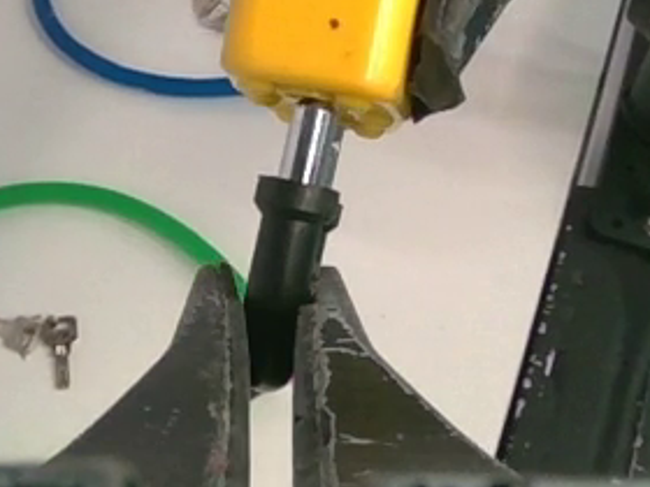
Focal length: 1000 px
The surface at 549,404 is at a depth of 52.6 centimeters.
Seen from the camera, the surface at 639,89 lies at a depth of 57.2 centimeters.
In this image, the depth of the surface at 31,223 is roughly 57.0 centimeters.
The z-distance from the camera to the surface at 59,297 is 54.7 centimeters.
